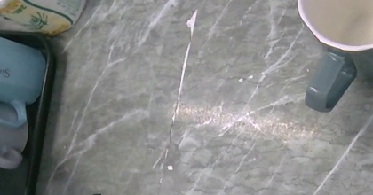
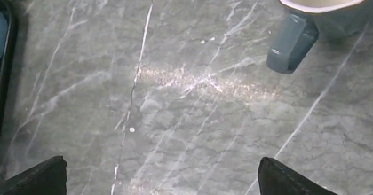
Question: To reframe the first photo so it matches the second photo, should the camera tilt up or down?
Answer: Down

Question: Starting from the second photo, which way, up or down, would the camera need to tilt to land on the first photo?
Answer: Up

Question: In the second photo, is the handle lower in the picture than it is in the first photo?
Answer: No

